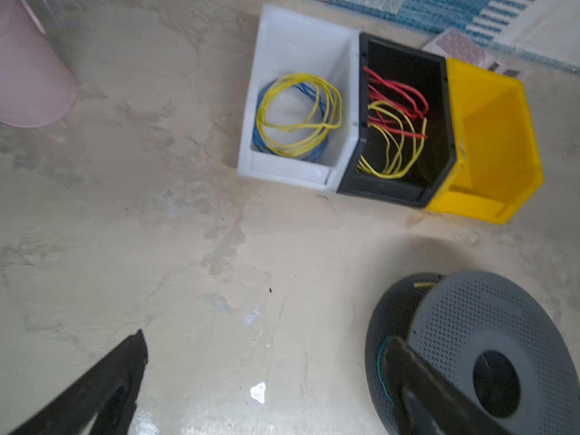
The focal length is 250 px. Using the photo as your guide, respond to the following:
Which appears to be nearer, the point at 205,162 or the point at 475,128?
the point at 205,162

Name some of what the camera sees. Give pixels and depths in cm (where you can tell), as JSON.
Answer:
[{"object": "grey perforated spool", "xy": [480, 325], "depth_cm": 27.1}, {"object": "thin yellow cable", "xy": [425, 283]}]

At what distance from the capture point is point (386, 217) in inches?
13.79

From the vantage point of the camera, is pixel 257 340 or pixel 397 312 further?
pixel 397 312

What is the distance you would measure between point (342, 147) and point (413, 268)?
182 mm

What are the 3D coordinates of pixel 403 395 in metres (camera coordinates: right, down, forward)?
(0.038, 0.056, 0.089)

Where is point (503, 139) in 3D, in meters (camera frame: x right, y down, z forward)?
(0.291, -0.101, 0.371)

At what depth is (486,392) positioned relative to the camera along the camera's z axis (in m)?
0.278

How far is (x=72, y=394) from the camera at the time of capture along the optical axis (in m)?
0.062

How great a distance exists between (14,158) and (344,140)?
1.188 ft

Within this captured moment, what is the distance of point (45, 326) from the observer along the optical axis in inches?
8.53

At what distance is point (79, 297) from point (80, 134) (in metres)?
0.173

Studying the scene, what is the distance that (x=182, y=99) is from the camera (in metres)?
0.306

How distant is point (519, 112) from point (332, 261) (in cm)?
30.9

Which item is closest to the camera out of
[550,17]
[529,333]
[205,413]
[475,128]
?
[205,413]

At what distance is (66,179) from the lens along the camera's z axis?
248 mm

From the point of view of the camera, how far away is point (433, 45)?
0.438 meters

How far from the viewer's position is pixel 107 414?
75mm
